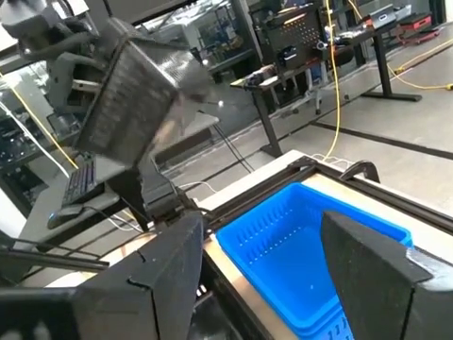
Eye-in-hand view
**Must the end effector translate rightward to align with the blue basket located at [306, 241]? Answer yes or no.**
Yes.

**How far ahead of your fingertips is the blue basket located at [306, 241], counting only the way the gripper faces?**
About 8.1 inches.

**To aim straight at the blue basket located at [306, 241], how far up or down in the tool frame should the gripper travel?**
Down by 5.7 inches.

